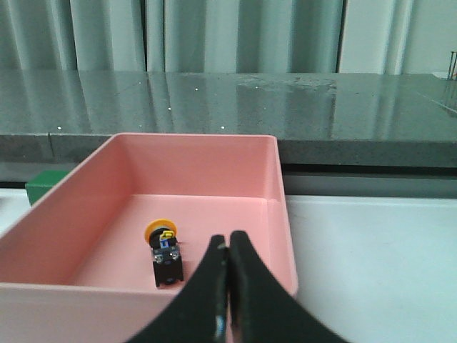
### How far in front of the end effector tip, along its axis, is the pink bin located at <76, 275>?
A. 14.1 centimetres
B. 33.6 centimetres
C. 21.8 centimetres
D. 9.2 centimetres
C.

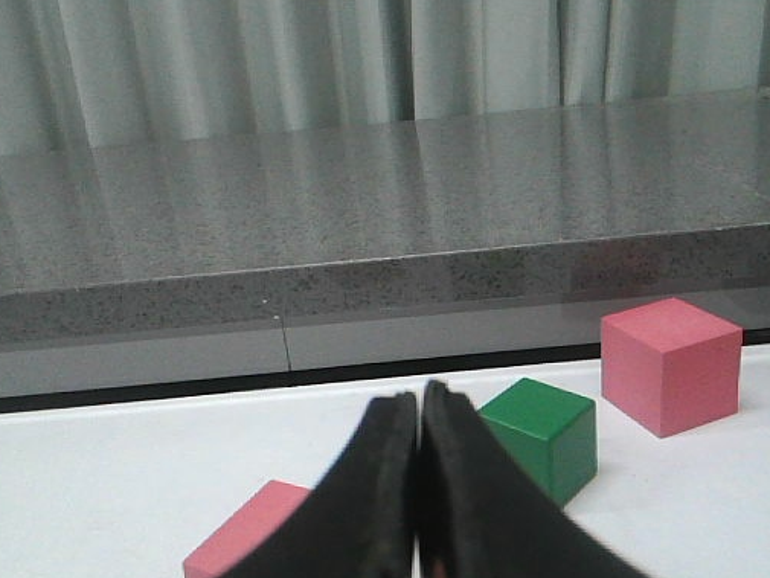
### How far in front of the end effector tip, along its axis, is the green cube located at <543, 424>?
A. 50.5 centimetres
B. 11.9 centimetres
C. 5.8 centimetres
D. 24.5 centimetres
D.

